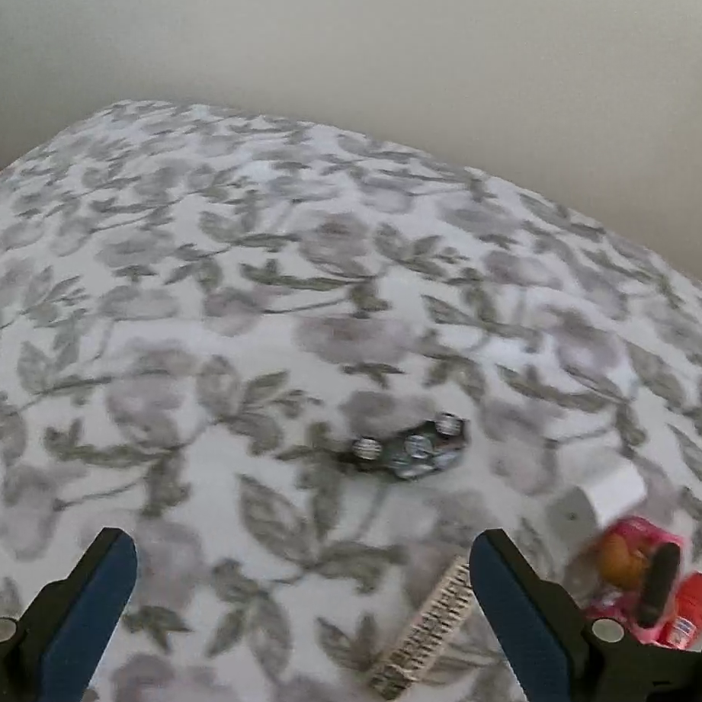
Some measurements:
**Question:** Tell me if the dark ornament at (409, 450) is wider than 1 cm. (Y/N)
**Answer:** Y

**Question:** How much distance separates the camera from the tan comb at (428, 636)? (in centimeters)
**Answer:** 19.4 cm

